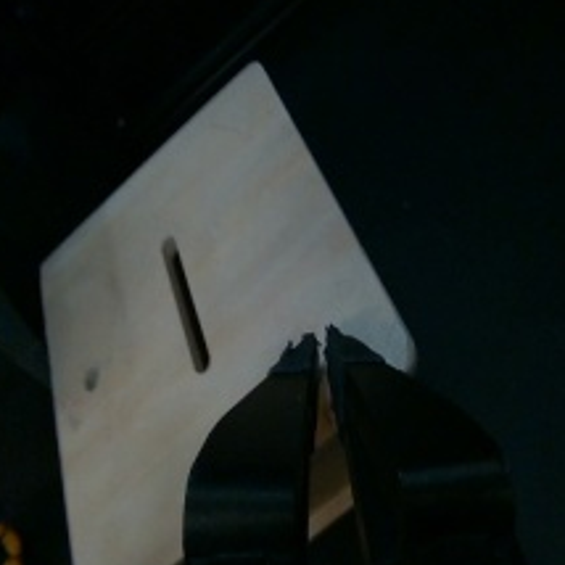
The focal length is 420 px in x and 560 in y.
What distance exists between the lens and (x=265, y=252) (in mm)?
180

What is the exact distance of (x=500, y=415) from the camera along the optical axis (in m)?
0.211

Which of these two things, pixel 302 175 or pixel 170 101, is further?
pixel 170 101

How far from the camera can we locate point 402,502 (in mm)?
70

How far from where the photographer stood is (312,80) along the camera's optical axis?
371 millimetres

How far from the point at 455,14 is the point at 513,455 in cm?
26.1

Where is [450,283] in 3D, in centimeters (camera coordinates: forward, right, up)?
(24.9, 10.3, -0.1)

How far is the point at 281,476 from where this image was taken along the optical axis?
2.88 inches

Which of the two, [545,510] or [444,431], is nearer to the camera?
[444,431]

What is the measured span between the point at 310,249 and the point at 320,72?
240 millimetres

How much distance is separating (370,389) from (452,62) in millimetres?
280

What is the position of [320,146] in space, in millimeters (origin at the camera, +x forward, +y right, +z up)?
(338, 31, 82)

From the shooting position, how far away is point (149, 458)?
168 mm

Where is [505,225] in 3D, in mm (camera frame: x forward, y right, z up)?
(248, 136, 26)

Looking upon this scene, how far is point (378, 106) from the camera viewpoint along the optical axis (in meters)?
0.327

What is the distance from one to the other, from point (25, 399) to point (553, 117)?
1.483 ft

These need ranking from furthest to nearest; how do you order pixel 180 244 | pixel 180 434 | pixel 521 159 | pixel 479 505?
pixel 521 159
pixel 180 244
pixel 180 434
pixel 479 505

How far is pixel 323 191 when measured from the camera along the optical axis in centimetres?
17.8

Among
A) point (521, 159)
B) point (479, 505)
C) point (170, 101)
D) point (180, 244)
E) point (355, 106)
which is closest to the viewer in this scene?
point (479, 505)

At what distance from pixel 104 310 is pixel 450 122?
0.801 feet

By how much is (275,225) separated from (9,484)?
0.314m

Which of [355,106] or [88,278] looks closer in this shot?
[88,278]

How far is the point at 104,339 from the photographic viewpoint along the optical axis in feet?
0.669
